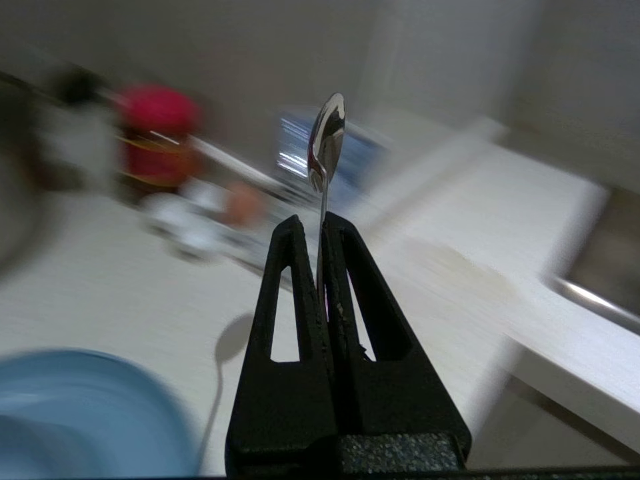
distance from camera to the spot at pixel (x=247, y=307)?
Approx. 417 mm.

Say the depth of the spot at pixel (x=226, y=387).
Approx. 339 mm.

Does the spot at pixel (x=467, y=401) fall at a range of less than 280 mm from the camera?
No.

What is the depth value of the spot at pixel (x=361, y=169)?
Approx. 440 mm.

Determine the distance from the spot at pixel (x=247, y=307) to the spot at pixel (x=467, y=401).
Approx. 207 mm.

How far do you reckon the spot at pixel (x=226, y=387) is from the spot at pixel (x=361, y=169)?
Approx. 241 mm.

